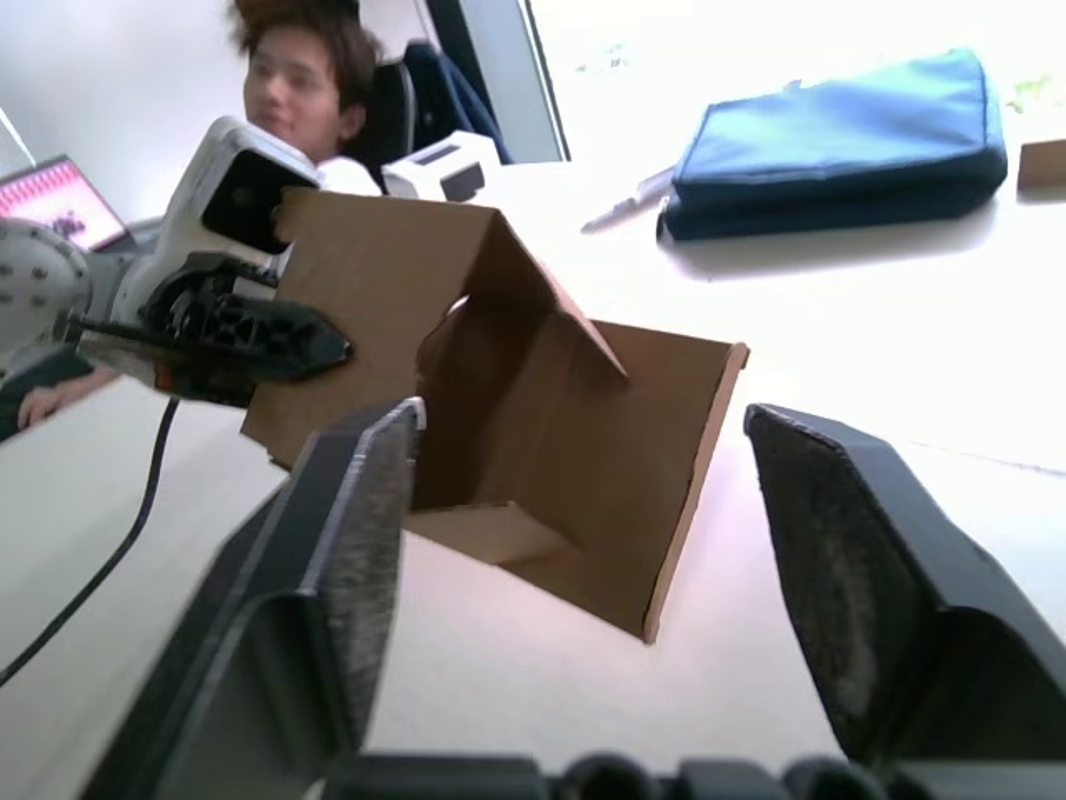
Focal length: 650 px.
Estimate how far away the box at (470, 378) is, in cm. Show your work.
True size ≈ 17.9 cm
Opposite edges: (279, 289), (702, 486)
Size in pixels = √((702 - 279)² + (486 - 289)²) = 467 px
Distance from the camera = focal length × true size / size in pixels = 650 × 17.9 / 467 = 24.9 cm
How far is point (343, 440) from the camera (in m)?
0.079
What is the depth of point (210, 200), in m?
0.258
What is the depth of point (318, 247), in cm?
25.1
